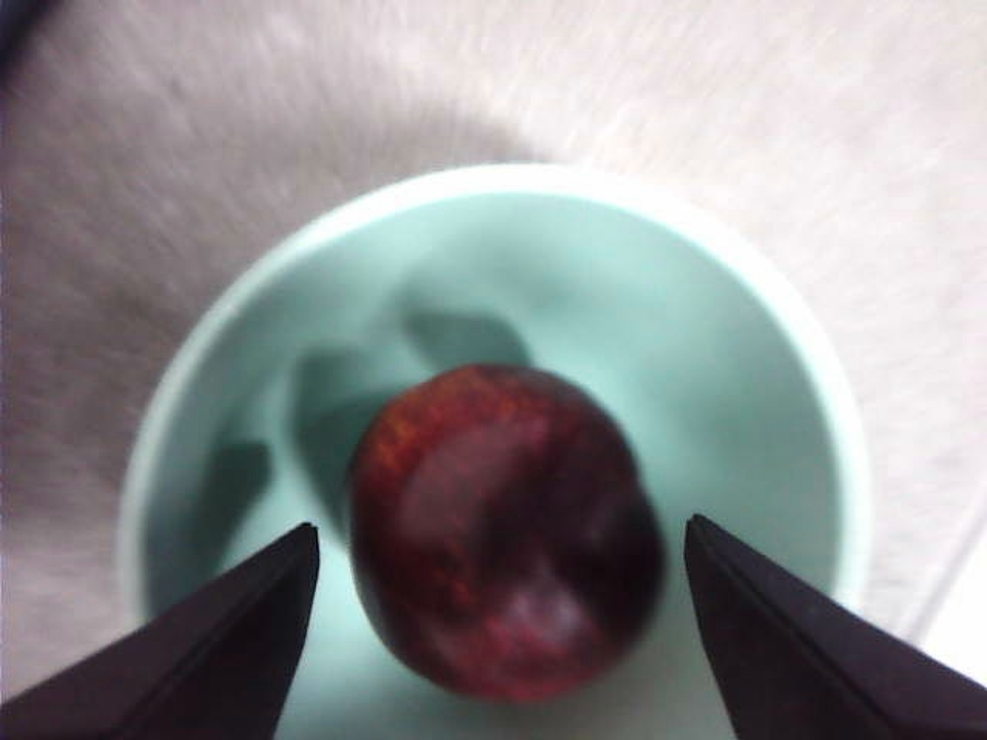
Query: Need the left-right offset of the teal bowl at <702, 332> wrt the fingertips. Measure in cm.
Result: Approximately 3.7 centimeters right.
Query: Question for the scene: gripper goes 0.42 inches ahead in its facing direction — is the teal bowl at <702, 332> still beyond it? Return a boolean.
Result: True
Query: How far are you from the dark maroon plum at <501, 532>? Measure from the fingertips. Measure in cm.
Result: About 1.3 centimeters straight-line.
